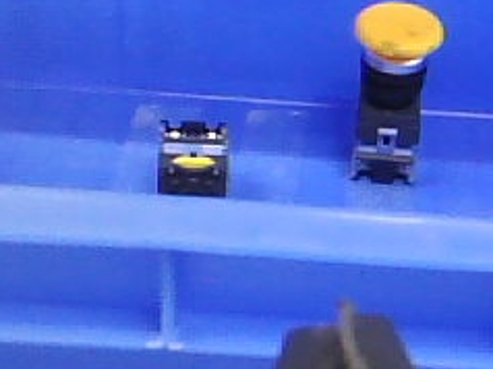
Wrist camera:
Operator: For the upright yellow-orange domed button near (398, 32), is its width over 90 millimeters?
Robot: No.
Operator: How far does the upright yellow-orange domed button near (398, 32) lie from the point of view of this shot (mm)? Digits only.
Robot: 420
